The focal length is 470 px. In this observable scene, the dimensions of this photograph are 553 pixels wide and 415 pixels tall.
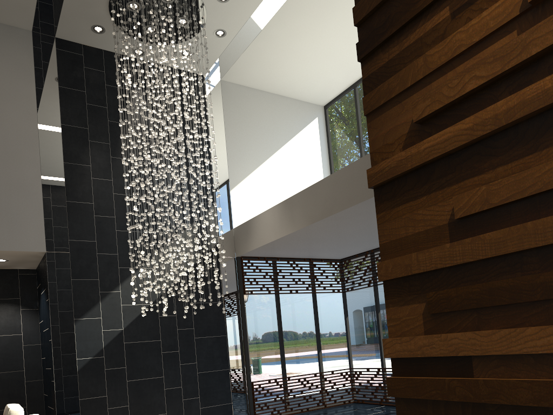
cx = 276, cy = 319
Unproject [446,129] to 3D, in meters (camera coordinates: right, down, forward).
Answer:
(0.35, -0.39, 0.96)

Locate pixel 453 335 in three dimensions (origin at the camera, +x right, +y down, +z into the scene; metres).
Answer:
(0.37, 0.03, 0.96)

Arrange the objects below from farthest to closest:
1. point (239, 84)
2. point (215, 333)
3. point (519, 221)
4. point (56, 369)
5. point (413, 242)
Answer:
point (239, 84) → point (215, 333) → point (56, 369) → point (413, 242) → point (519, 221)

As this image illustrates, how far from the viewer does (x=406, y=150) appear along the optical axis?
105 cm

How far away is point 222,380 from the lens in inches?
300

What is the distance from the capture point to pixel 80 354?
649 cm

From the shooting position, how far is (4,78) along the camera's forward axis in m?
6.29

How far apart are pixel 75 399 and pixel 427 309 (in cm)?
629

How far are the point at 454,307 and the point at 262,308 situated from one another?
721 cm

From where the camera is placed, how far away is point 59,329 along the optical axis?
6370mm

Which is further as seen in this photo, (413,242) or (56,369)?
(56,369)

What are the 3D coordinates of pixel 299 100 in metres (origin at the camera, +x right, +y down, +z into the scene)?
(0.45, -4.24, 9.04)

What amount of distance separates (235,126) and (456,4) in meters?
7.84

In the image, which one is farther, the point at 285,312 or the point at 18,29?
the point at 285,312

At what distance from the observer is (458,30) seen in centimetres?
94

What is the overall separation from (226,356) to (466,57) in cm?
696

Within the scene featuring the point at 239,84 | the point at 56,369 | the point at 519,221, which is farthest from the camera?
the point at 239,84

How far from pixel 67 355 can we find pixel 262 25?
552cm

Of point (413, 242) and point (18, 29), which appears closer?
point (413, 242)

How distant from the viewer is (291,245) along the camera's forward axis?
7360mm

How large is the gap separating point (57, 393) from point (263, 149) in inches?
212

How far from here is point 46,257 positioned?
638cm

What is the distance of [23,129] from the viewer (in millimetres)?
6362
